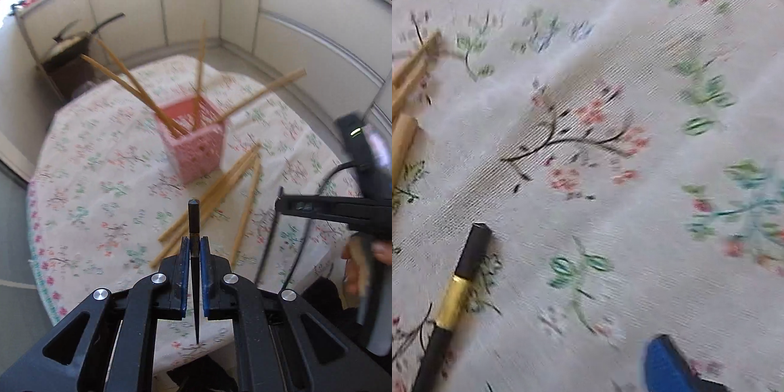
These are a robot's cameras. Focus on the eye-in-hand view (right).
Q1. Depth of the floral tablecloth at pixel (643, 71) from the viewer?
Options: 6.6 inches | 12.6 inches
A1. 6.6 inches

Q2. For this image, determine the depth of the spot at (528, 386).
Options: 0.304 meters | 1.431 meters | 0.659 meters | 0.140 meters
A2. 0.140 meters

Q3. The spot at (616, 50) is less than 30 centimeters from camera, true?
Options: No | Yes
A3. Yes

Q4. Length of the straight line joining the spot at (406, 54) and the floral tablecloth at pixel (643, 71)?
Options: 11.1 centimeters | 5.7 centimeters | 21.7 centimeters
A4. 11.1 centimeters

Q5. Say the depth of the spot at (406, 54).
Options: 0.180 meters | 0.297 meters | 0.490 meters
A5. 0.180 meters

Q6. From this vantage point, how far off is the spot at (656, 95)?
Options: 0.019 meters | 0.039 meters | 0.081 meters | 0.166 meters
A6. 0.166 meters

